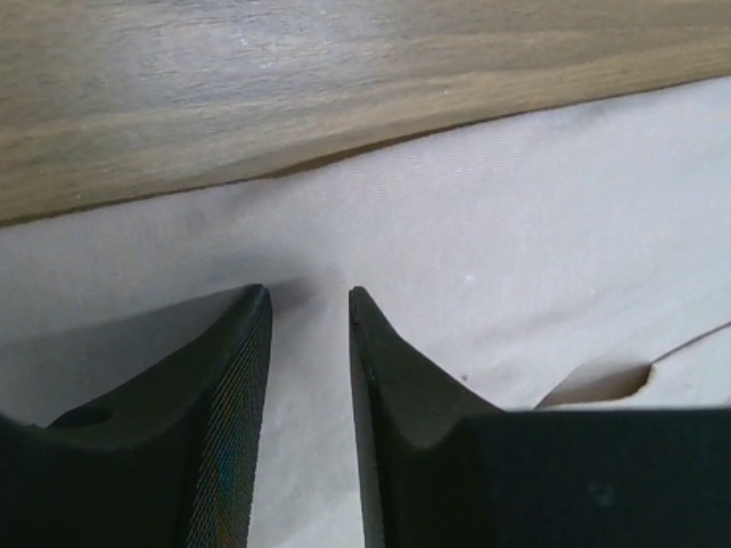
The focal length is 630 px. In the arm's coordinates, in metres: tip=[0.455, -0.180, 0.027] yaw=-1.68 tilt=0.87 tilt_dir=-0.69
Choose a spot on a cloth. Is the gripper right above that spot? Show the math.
Cloth: at (569, 252)
Going straight down, the gripper lands at: (284, 289)
Offset right in the picture: about 0.111 m
Offset up in the picture: about -0.005 m (measured in the arm's xy plane; from this camera angle, the point appears above the landing spot)
Picture right, in the arm's axes = (cos(yaw), sin(yaw)) = (cos(-1.68), sin(-1.68)) = (-0.109, -0.994)
Picture up, in the arm's axes = (-sin(yaw), cos(yaw)) = (0.994, -0.109)
Move = offset right * picture right + offset up * picture up = 0.111 * (-0.109, -0.994) + (-0.005) * (0.994, -0.109) = (-0.017, -0.110) m
New position = tip + move = (0.455, -0.180) + (-0.017, -0.110) = (0.438, -0.290) m
Length of the move = sqrt((-0.017)^2 + (-0.110)^2) = 0.111 m
Lined up (within 0.02 m)? 0.111 >= 0.02, so no
